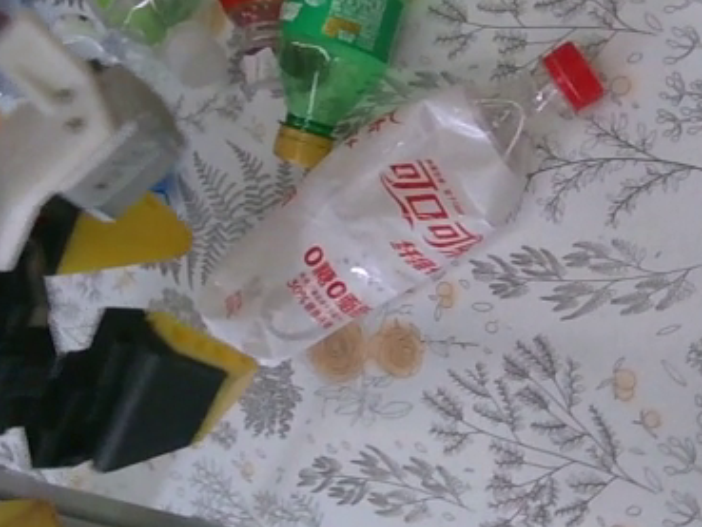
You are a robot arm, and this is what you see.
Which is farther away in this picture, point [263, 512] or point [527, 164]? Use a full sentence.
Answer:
Given point [263, 512] and point [527, 164], the farther one from the lens is point [263, 512].
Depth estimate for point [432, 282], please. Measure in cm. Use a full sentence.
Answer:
The range from the camera to point [432, 282] is 38.2 cm.
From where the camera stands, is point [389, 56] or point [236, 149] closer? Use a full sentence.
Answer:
Between point [389, 56] and point [236, 149], the one more in the foreground is point [389, 56].
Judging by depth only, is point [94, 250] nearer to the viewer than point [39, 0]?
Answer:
Yes.
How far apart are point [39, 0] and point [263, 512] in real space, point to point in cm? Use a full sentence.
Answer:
The distance from point [39, 0] to point [263, 512] is 43.2 cm.
